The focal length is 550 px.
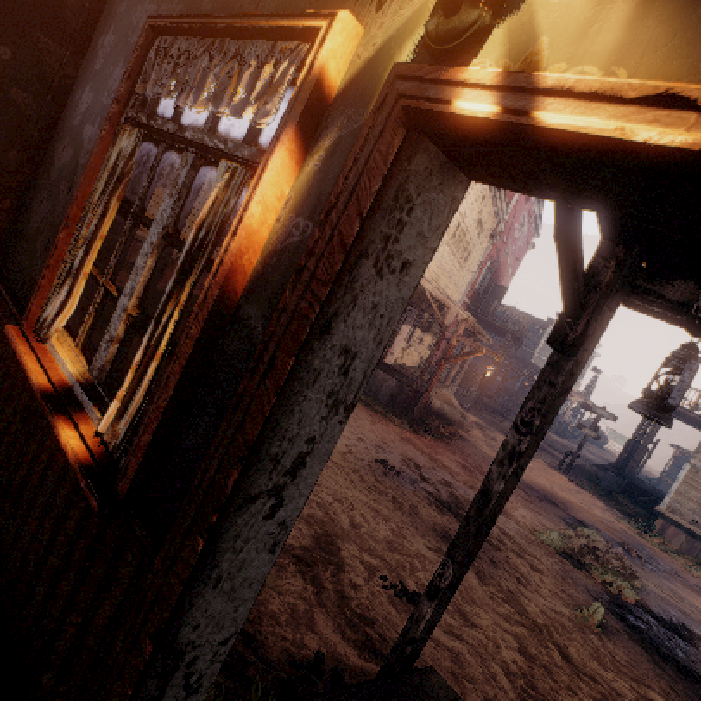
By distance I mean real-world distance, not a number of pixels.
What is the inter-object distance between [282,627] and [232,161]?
3915mm

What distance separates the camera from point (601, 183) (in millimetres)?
1078

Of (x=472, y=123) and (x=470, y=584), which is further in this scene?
(x=470, y=584)

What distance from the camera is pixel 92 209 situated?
275cm

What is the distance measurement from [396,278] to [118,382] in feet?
5.22

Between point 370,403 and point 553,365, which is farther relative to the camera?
point 370,403

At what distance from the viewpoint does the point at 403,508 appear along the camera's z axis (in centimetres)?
892

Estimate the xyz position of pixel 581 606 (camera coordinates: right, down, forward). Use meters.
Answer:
(3.68, 4.10, 8.12)

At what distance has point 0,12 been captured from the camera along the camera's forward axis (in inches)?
135

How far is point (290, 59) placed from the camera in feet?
5.93

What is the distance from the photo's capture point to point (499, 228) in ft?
90.3

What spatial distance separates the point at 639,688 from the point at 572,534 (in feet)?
20.9

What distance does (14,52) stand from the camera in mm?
3515

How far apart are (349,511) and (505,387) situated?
3584 cm

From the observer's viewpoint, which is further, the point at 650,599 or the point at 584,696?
the point at 650,599

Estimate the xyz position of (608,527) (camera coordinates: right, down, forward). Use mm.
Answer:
(7970, 5473, 15822)

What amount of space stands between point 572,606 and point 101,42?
28.8ft

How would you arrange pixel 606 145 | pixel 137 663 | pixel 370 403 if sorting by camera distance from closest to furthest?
pixel 606 145, pixel 137 663, pixel 370 403

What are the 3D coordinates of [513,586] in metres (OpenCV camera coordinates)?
(2.44, 3.52, 7.70)

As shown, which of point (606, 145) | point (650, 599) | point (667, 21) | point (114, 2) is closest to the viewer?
point (606, 145)

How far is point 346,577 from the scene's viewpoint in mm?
5763

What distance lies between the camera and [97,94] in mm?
3339

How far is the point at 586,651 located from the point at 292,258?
730 centimetres
